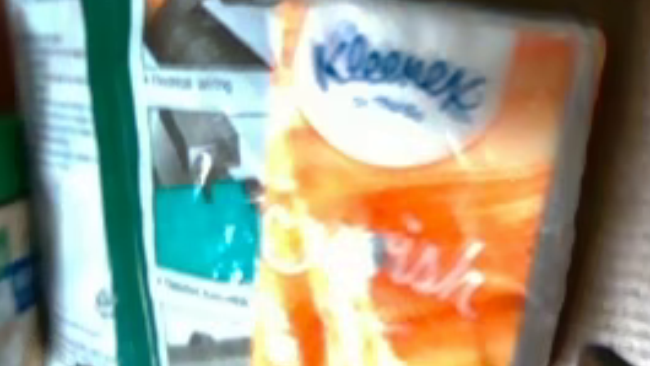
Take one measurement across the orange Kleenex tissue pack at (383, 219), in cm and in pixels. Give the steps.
Real size ≈ 5.3 cm
Edge pixels: (262, 202), (570, 246)
Apparent size = sqrt((570 - 262)^2 + (246 - 202)^2) = 311 px
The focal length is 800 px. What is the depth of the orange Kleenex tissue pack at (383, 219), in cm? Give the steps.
Distance = focal length * real size / apparent size = 800 * 5.3 / 311 = 13.6 cm
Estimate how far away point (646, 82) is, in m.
0.14
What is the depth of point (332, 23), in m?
0.13
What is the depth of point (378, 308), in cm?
13.5
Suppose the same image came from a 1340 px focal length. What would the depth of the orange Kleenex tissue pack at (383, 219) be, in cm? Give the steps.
Distance = focal length * real size / apparent size = 1340 * 5.3 / 311 = 22.8 cm
